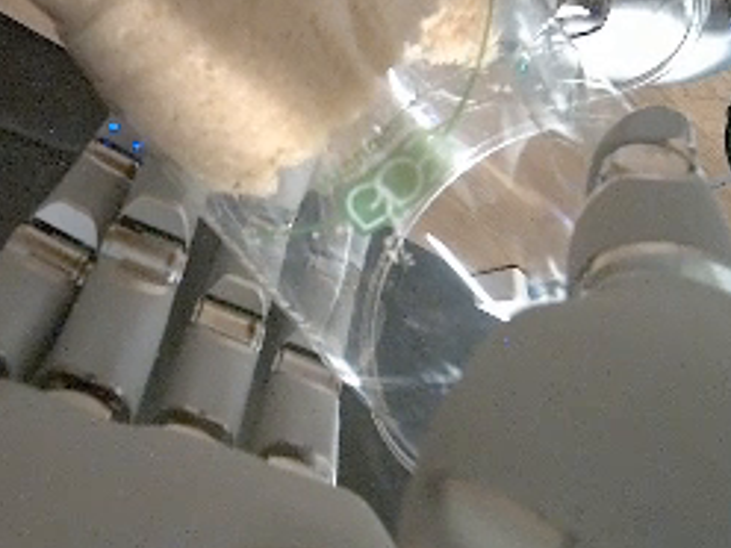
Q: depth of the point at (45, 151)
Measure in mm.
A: 502 millimetres.
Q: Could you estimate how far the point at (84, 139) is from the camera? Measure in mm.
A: 529 millimetres.
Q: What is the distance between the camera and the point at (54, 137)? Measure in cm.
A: 51.0 centimetres.
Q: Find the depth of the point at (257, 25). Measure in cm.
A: 9.1 centimetres.
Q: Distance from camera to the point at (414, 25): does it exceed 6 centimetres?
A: Yes.
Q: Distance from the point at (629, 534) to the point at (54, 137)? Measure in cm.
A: 55.1 centimetres.
